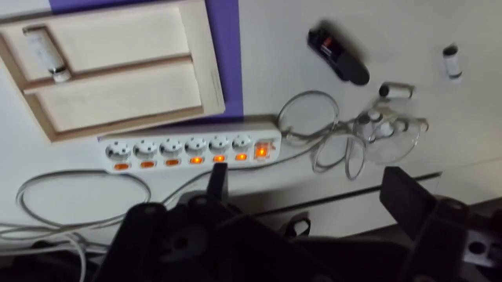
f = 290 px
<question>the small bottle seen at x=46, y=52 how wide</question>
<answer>Around 2.9 cm.</answer>
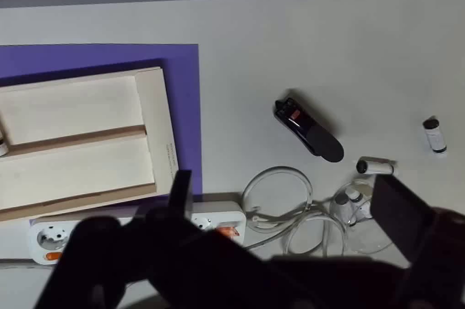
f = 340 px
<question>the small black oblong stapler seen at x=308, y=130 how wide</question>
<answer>Around 3.7 cm.</answer>
